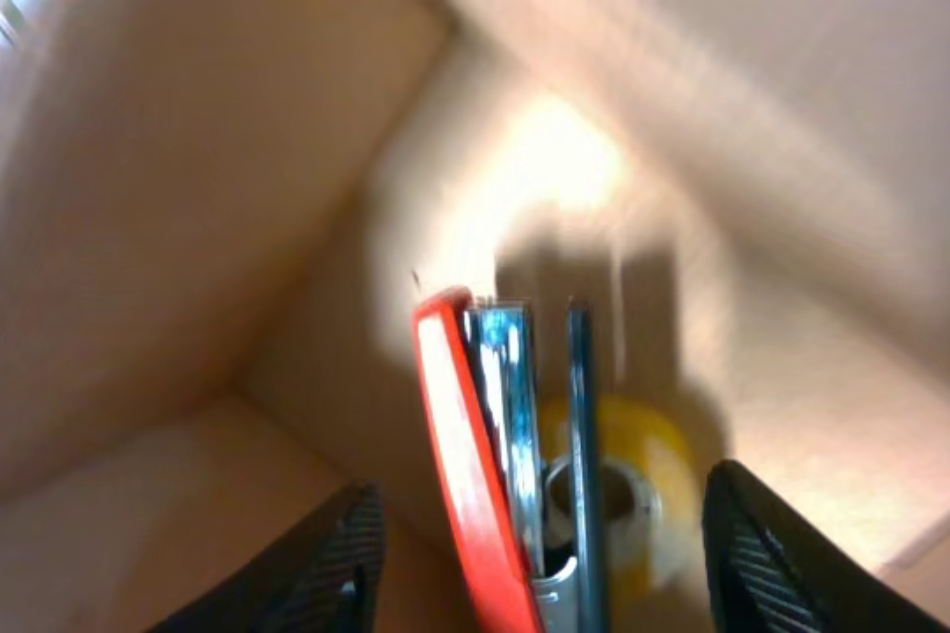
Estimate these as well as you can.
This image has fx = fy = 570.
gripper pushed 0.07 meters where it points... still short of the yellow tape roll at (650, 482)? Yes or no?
no
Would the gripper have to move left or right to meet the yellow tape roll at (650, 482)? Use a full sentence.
The yellow tape roll at (650, 482) is positioned to the gripper's right.
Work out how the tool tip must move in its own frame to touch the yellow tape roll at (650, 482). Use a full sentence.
Using the gripper's own axes, the move from the fingertips to the yellow tape roll at (650, 482) is 0.032 meters to the right, 0.031 meters down and 0.046 meters forward.
